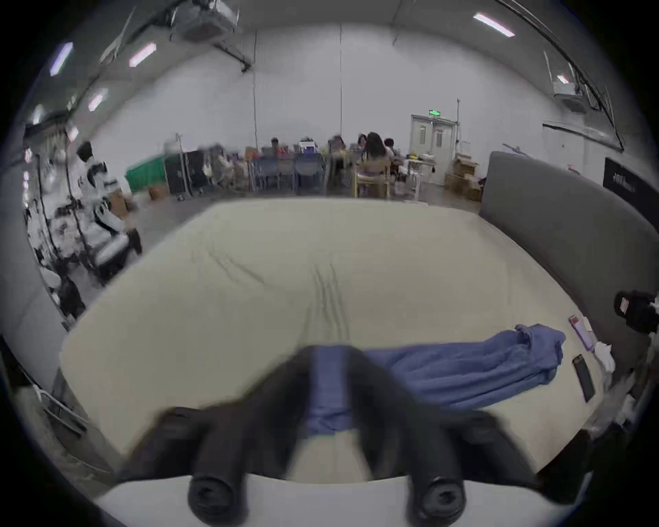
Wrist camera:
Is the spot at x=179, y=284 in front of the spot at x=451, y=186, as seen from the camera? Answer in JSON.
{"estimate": true}
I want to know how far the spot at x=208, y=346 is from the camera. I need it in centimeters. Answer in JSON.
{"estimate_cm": 34.1}
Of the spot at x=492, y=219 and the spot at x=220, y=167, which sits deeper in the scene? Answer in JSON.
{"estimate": "spot at x=220, y=167"}
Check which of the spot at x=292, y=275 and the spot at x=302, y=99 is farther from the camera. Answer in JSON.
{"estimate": "spot at x=302, y=99"}
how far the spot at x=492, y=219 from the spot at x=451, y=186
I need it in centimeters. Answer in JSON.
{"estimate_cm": 502.1}
